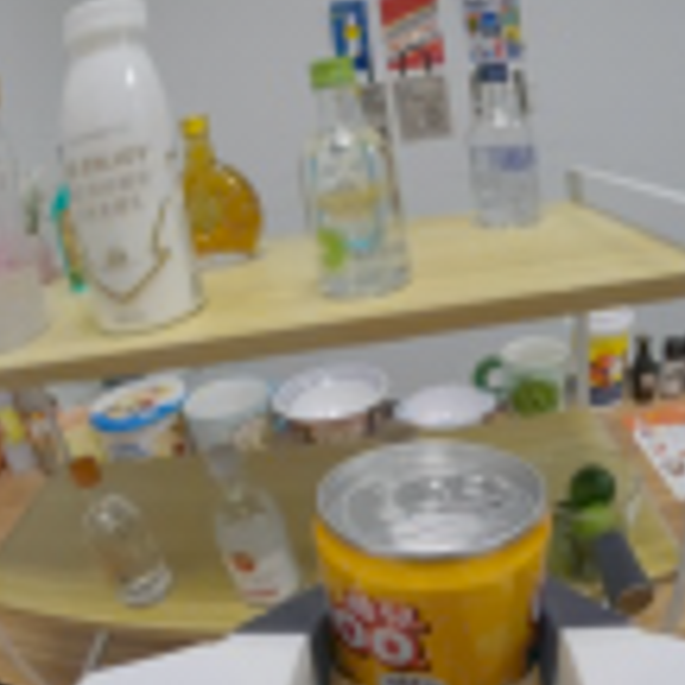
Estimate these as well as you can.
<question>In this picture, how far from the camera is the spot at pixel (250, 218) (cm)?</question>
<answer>32.5</answer>
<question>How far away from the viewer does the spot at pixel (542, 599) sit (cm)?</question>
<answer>10.8</answer>
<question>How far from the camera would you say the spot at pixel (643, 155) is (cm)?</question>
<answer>181.7</answer>
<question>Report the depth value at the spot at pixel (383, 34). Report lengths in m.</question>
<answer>1.754</answer>
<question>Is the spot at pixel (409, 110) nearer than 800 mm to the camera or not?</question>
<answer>no</answer>
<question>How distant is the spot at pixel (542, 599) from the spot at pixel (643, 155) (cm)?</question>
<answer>217.6</answer>
